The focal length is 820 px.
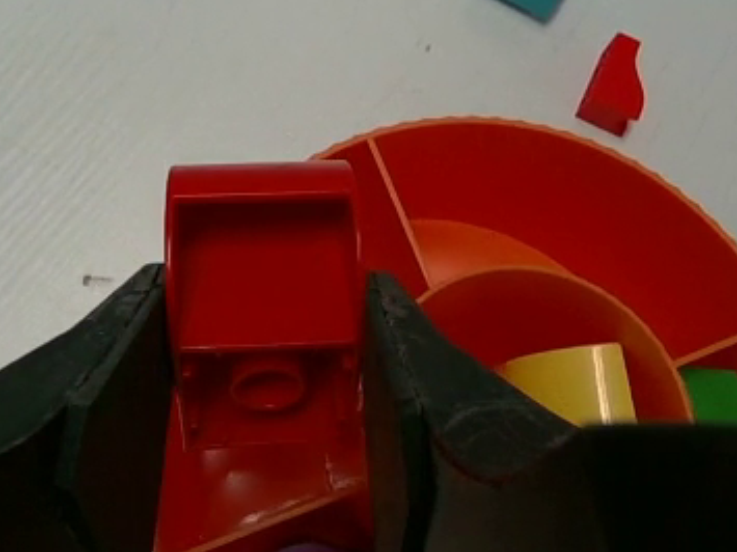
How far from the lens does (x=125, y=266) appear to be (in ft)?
0.902

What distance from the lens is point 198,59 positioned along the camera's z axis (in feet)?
0.980

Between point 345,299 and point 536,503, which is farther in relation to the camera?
point 345,299

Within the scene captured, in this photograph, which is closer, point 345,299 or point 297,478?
point 345,299

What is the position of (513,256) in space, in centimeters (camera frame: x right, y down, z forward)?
(3.9, -0.6, 22.7)

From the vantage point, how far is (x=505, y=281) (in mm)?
166

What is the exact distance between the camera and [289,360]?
0.140 meters

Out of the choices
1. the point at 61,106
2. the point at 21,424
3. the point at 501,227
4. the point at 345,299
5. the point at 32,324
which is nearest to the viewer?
the point at 21,424

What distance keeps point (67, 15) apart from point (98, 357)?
0.242m

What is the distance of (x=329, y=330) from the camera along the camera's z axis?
0.136 meters

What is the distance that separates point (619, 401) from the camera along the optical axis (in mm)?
170

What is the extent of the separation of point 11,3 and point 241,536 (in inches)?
9.08

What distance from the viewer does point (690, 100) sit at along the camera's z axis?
31.8 centimetres

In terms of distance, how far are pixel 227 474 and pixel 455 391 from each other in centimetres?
10.0

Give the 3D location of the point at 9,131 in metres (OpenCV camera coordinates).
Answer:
(-0.130, -0.052, 0.282)

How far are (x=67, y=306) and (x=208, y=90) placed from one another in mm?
94

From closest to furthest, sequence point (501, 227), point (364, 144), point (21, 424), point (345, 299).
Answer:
point (21, 424)
point (345, 299)
point (364, 144)
point (501, 227)

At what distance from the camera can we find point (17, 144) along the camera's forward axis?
282 mm

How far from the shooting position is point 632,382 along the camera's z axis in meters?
0.173

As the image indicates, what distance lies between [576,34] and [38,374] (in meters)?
0.279

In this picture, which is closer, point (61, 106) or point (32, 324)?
point (32, 324)

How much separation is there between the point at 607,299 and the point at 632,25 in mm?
198

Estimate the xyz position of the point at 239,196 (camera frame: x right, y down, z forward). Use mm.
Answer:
(-22, -13, 135)
